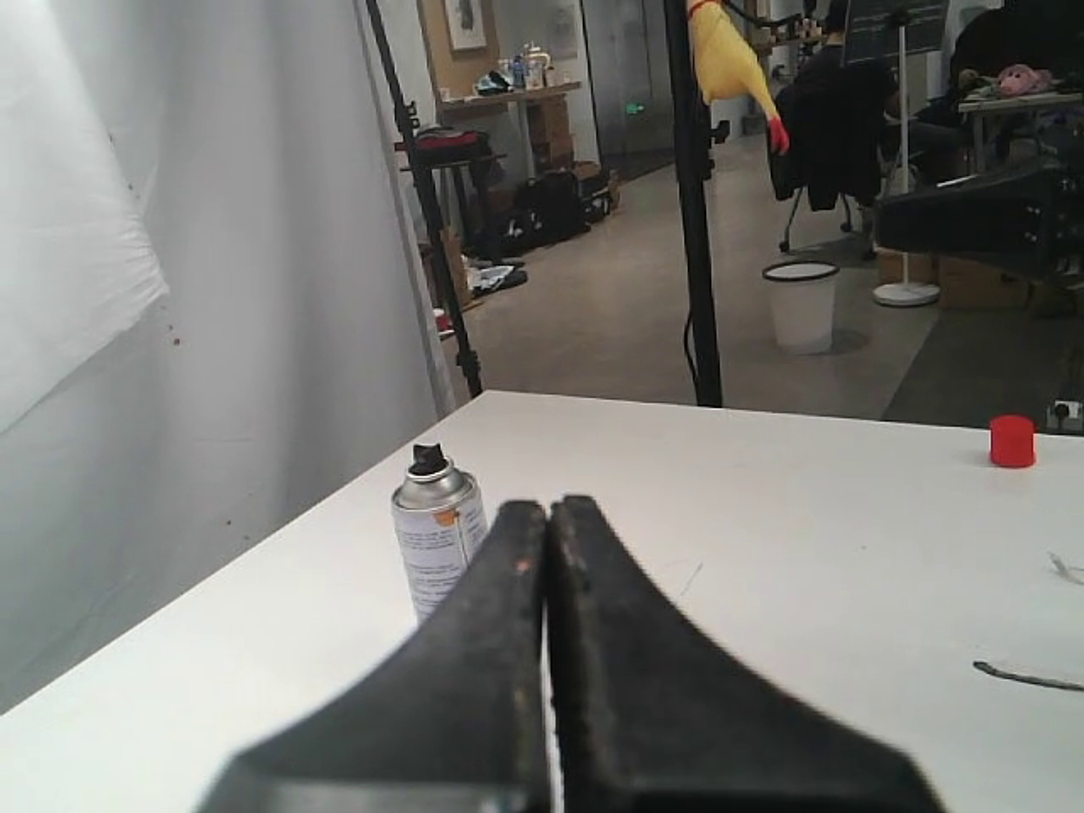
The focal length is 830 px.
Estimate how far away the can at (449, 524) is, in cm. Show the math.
Physical span: about 5.9 cm
Endpoints: (396, 537), (485, 517)
Span in pixels = sqrt((485 - 396)^2 + (537 - 517)^2) = 91 px
Depth = focal length * physical span / span in pixels = 830 * 5.9 / 91 = 53.8 cm
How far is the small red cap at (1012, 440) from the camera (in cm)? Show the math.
Physical span: about 4.5 cm
Endpoints: (1012, 415), (1012, 468)
Span in pixels = 468 - 415 = 53 px
Depth = focal length * physical span / span in pixels = 830 * 4.5 / 53 = 70.5 cm
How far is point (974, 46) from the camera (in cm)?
429.1
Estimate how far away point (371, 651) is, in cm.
62.1
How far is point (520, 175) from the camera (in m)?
5.55
